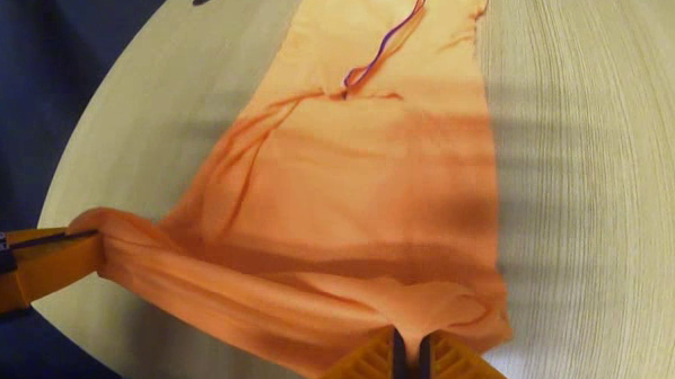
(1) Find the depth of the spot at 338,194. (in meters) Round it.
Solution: 0.27 meters
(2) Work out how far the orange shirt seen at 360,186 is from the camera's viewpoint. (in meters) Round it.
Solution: 0.27 meters
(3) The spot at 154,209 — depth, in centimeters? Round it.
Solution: 33 centimeters
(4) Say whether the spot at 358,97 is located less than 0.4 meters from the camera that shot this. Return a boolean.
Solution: true
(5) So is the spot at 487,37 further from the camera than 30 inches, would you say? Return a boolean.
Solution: false
